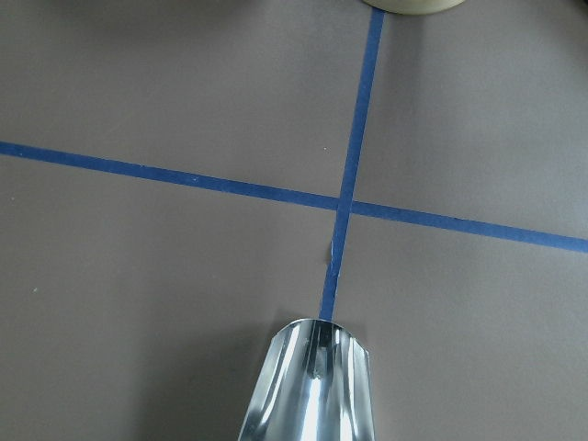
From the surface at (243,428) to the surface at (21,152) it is 10.6 inches.
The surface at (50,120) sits 13.2 inches from the camera.
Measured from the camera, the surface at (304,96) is 13.2 inches away.
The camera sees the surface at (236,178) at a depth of 13.1 inches.
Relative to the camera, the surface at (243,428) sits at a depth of 11.5 inches.
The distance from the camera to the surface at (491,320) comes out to 12.8 inches.
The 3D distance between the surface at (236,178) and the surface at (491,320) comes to 8.8 inches.
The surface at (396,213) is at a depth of 13.0 inches.
